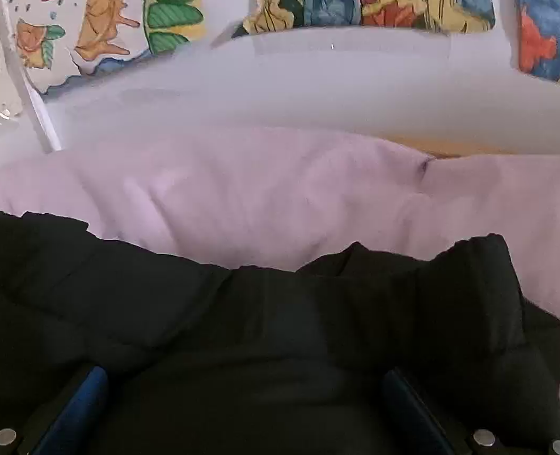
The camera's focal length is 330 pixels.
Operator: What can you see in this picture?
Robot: I see a crumpled black cloth or garment in the foreground, a pink cloth behind it, and a pale surface with colorful cartoon-like pictures along the top, with parts of my gripper at the bottom.
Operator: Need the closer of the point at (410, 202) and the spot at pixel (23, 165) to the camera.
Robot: The point at (410, 202).
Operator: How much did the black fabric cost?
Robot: I can't tell from a photo.
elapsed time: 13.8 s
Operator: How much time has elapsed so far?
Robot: 13.8 seconds
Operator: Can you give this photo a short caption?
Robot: Black fabric lies bunched up in front of a pink cloth.
